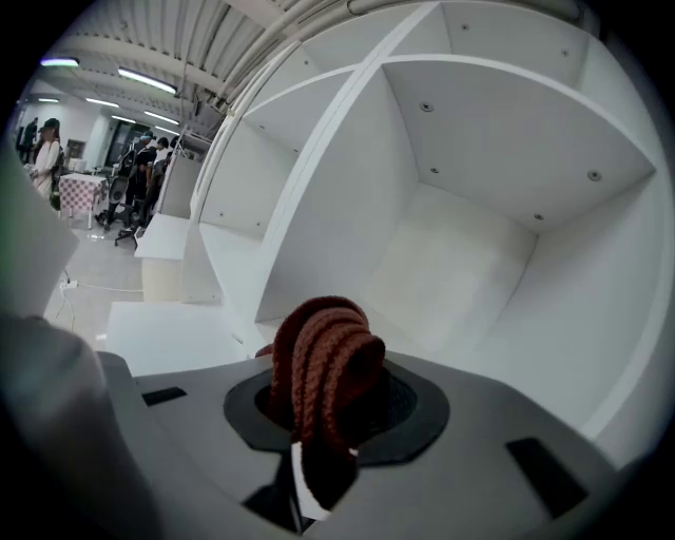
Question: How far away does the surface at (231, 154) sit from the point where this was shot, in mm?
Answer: 338

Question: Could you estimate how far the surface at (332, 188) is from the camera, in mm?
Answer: 139

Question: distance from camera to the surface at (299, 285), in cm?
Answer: 17.3

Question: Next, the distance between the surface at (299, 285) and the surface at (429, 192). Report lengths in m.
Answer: 0.306

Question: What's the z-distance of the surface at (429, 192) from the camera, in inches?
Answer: 11.1

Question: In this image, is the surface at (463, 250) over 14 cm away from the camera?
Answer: yes

